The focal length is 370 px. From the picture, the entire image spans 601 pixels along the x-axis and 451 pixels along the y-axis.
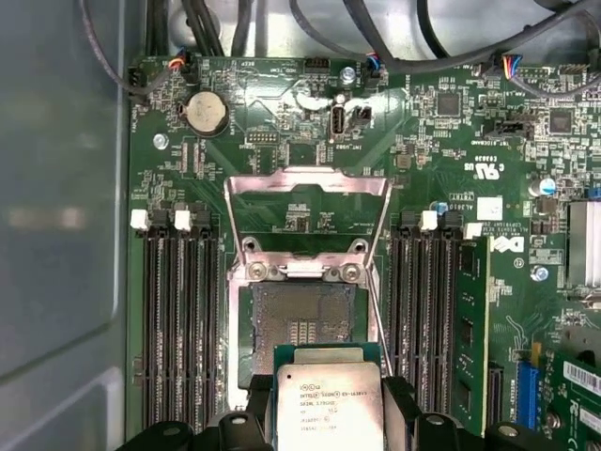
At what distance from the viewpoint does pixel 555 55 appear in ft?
0.664

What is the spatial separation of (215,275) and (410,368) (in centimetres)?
10.9

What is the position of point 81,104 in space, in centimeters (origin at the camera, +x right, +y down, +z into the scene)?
(-9.0, -5.2, 15.2)

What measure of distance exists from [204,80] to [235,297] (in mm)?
111

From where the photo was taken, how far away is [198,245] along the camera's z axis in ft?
0.615

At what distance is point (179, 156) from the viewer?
18.9 centimetres

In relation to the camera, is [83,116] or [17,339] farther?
[83,116]

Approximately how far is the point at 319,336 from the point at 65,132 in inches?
5.62

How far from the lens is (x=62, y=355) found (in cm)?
14.2

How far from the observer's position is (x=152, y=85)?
17.4cm

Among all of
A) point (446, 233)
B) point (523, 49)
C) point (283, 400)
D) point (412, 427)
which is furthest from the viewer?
point (523, 49)

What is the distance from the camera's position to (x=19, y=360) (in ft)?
0.394

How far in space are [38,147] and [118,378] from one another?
0.119m

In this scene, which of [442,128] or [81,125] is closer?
[81,125]

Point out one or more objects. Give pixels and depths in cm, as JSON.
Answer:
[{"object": "cpu cover", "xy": [308, 176], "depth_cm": 13.1}, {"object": "CPU socket", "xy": [306, 316], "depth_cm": 18.6}, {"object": "silvery processor chip", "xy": [330, 414], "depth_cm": 13.6}]

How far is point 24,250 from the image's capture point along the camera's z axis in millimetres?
122

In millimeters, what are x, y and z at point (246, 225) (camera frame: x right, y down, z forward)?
(-27, -3, 189)

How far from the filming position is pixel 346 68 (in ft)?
0.611
